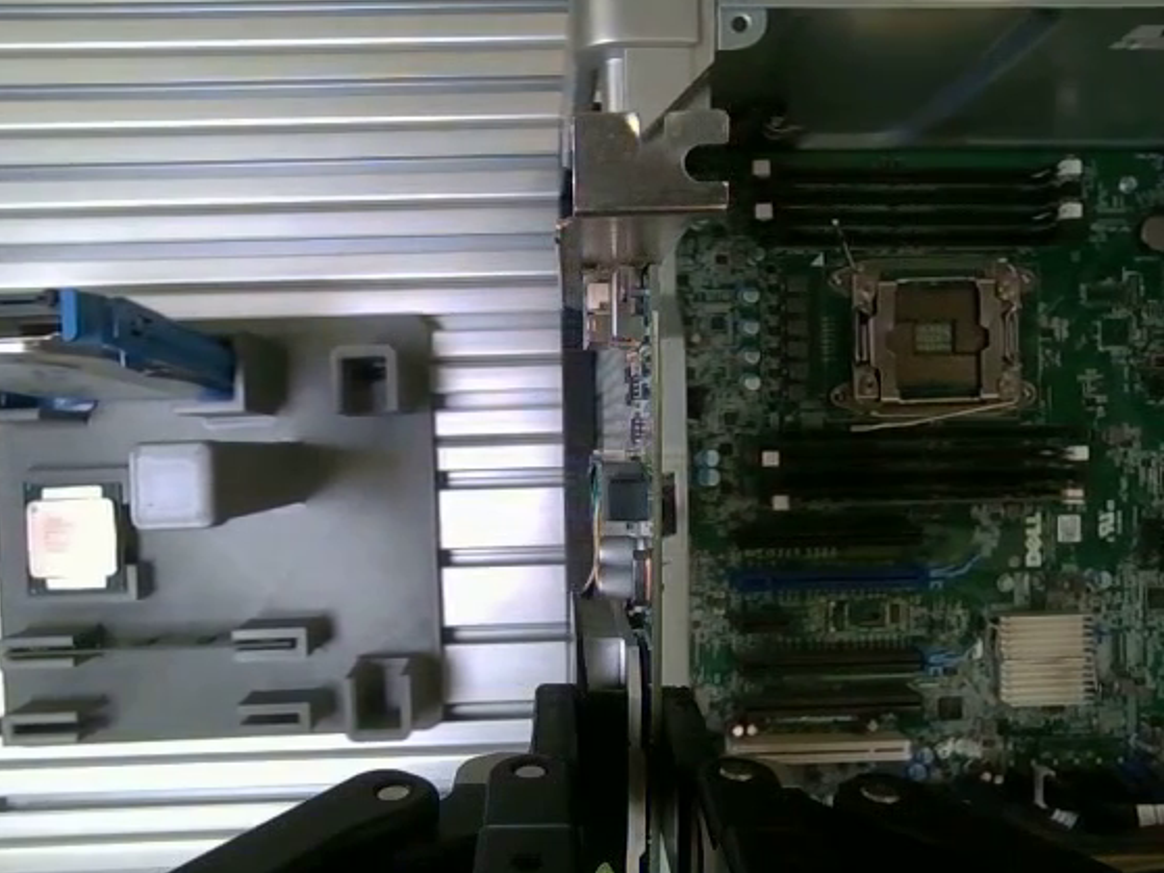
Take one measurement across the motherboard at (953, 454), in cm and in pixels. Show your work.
Physical span ≈ 30.1 cm
Edges: (944, 154), (963, 771)
Span in the image = √((963 - 944)² + (771 - 154)²) = 617 px
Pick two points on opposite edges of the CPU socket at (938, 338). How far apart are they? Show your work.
Physical span ≈ 8.2 cm
Edges: (854, 338), (1019, 338)
Span in the image = 1019 - 854 = 165 px
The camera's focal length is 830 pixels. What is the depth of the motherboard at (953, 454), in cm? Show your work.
Distance = focal length × physical span / span in the image = 830 × 30.1 / 617 = 40.5 cm
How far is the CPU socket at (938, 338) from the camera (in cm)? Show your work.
Distance = focal length × physical span / span in the image = 830 × 8.2 / 165 = 41.2 cm
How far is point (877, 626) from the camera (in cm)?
39.9
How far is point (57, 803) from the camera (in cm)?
41.4
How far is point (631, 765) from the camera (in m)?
0.152
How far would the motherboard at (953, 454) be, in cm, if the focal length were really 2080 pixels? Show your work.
Distance = focal length × physical span / span in the image = 2080 × 30.1 / 617 = 101.5 cm
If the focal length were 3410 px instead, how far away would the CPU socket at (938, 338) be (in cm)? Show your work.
Distance = focal length × physical span / span in the image = 3410 × 8.2 / 165 = 169.5 cm
